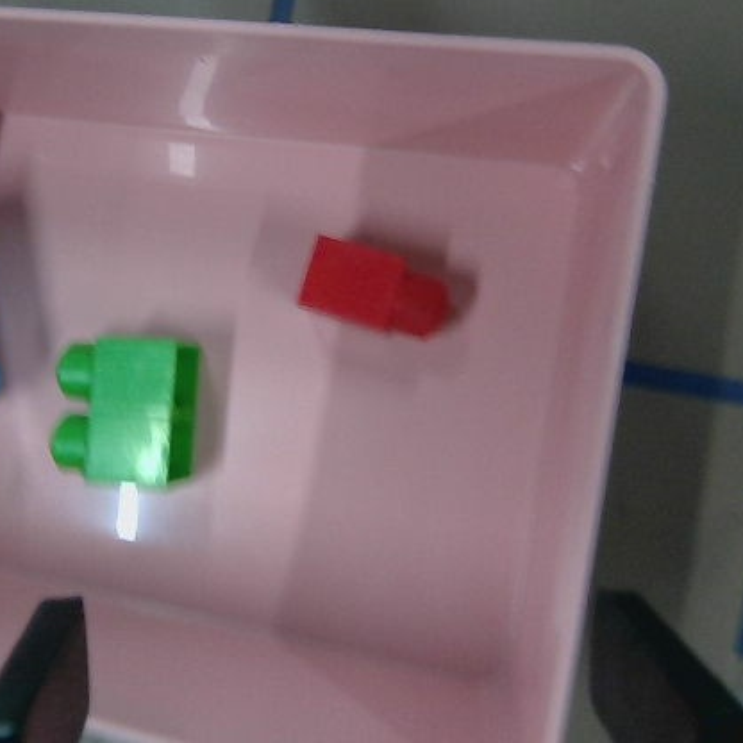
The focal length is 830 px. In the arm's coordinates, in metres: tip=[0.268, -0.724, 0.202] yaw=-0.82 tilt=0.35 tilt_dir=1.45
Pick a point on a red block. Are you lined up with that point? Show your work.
Red block: pixel (363, 286)
Going straight down, the gripper lands at: (411, 517)
Gap right in the picture: about -0.012 m
Gap up in the picture: about 0.093 m
Picture right, in the arm's axes = (cos(yaw), sin(yaw)) = (cos(-0.82), sin(-0.82)) = (0.682, -0.731)
Picture up, in the arm's axes = (-sin(yaw), cos(yaw)) = (0.731, 0.682)
Move = gap right * picture right + gap up * picture up = -0.012 * (0.682, -0.731) + 0.093 * (0.731, 0.682) = (0.060, 0.072) m
New position = tip + move = (0.268, -0.724) + (0.060, 0.072) = (0.328, -0.652) m
Distance to move = sqrt(0.060^2 + 0.072^2) = 0.094 m
Lined up (within 0.02 m)? 0.094 >= 0.02, so no
